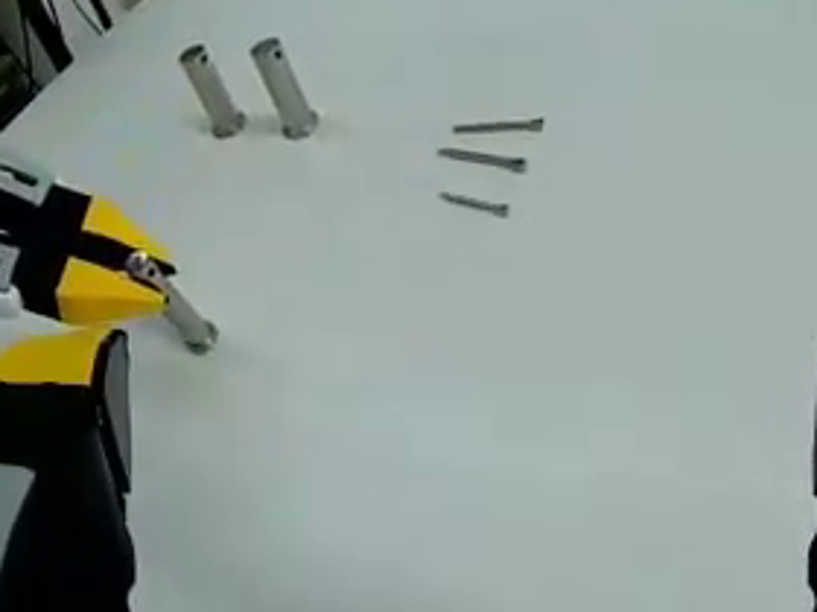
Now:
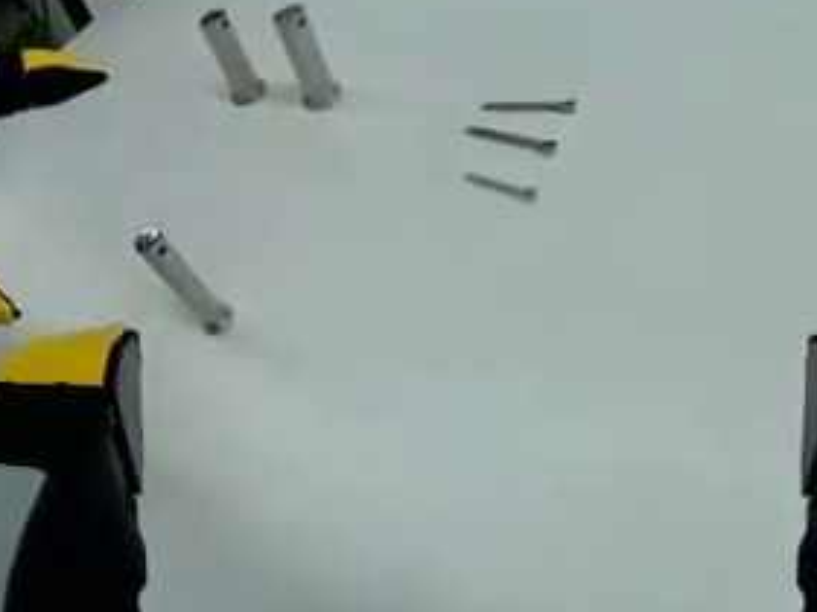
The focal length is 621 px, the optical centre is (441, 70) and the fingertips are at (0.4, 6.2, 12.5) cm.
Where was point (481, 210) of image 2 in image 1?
[459, 228]
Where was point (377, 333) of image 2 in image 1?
[361, 347]
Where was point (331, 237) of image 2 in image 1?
[313, 258]
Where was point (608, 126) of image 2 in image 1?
[580, 142]
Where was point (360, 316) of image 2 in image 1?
[343, 331]
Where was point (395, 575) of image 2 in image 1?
[385, 578]
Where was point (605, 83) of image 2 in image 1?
[577, 100]
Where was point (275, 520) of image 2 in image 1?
[266, 528]
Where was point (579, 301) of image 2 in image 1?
[556, 309]
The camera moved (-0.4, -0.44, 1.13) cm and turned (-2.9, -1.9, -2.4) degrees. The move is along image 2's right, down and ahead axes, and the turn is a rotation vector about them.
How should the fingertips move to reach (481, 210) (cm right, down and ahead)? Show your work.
Same point in image 1: (459, 228)
Lens distortion: too large to triangulate
Depth ≈ 28.9 cm
Right of the camera = (x − centre x) × depth / focal length = (481 − 441) × 28.9 / 621 = 1.9 cm
Down from the camera = (y − centre y) × depth / focal length = (210 − 70) × 28.9 / 621 = 6.5 cm
From the fingertips = (right, down, depth) − fingertips = (1.9, 6.5, 28.9) − (0.4, 6.2, 12.5) = (1.5, 0.3, 16.4) cm
Between the fingers? no
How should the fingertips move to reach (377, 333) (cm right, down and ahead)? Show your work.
Same point in image 1: (361, 347)
Lens distortion: too large to triangulate
Depth ≈ 24.4 cm
Right of the camera ≈ -2.7 cm
Down from the camera ≈ 11.1 cm
From the fingertips = (right, down, depth) − fingertips = (-2.7, 11.1, 24.4) − (0.4, 6.2, 12.5) = (-3.1, 4.9, 11.9) cm
Between the fingers? no
